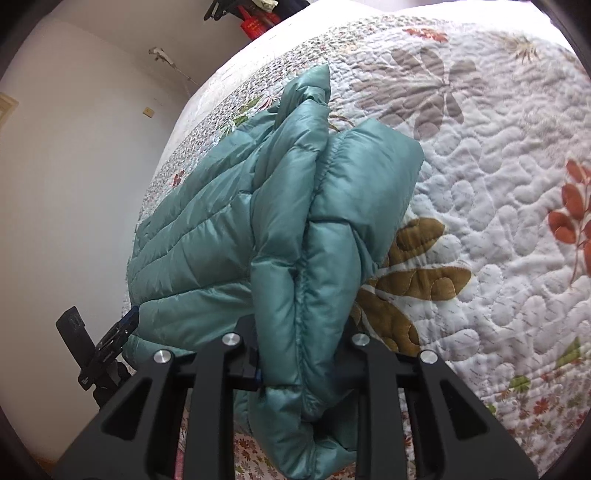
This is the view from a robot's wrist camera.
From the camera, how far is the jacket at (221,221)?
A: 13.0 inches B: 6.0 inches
B
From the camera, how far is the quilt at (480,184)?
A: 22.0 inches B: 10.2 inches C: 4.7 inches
C
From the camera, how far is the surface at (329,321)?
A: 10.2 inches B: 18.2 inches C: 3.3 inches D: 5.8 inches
C
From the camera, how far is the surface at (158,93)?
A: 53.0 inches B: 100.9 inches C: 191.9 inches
A
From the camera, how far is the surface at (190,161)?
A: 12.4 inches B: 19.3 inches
B
